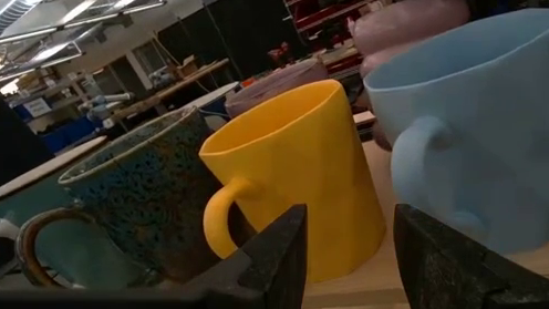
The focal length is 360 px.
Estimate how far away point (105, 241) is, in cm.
25.0
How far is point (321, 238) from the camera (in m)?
0.202
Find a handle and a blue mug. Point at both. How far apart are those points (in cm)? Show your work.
Handle: pixel (217, 234), depth ~ 16.9 cm
Blue mug: pixel (470, 94), depth ~ 13.7 cm
Offset in the image plane ~ 12.3 cm
Depth offset = 16.9 - 13.7 = 3.2 cm
Straight-line distance = sqrt(offset in the image plane**2 + depth offset**2) = sqrt(12.3**2 + 3.2**2) = 12.7 cm
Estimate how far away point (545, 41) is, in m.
0.135
